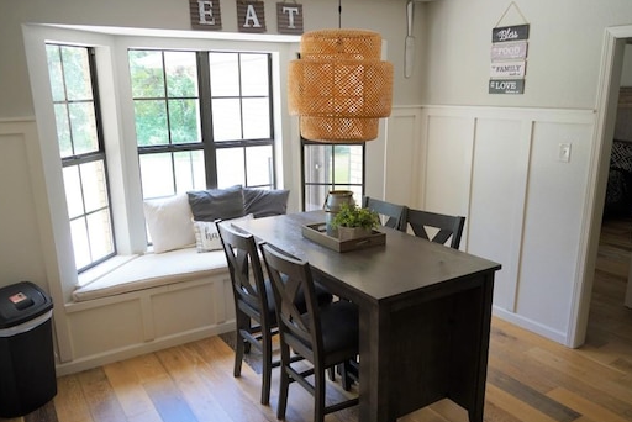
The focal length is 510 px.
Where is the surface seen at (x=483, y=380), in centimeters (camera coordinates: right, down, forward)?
(83, 85, 249)

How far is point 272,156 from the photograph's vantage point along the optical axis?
436cm

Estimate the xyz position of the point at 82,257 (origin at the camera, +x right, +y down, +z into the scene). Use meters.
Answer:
(-1.59, 0.32, 3.46)

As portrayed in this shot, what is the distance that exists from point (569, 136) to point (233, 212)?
2423 millimetres

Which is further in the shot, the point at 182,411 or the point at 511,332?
the point at 511,332

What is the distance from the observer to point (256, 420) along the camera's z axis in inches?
106

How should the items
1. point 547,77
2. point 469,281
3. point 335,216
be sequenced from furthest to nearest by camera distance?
point 547,77
point 335,216
point 469,281

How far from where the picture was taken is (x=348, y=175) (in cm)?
435

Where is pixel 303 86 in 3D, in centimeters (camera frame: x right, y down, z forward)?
(-6, -58, 240)

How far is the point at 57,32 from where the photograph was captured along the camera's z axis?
3036 mm

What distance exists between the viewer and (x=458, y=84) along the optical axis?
13.1ft

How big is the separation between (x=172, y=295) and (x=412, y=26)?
280cm

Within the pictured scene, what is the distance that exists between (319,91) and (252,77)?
1.95 metres

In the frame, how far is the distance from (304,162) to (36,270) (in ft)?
7.20

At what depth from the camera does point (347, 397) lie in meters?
2.86

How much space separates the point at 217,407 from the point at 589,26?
3.13 m

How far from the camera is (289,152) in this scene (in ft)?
14.1

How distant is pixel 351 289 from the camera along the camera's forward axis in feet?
7.08

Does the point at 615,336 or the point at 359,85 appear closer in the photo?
the point at 359,85

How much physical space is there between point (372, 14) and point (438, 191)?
1.52 meters

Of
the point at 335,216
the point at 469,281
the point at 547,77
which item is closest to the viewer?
the point at 469,281

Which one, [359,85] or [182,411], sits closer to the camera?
[359,85]

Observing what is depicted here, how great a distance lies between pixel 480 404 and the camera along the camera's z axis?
2.53m
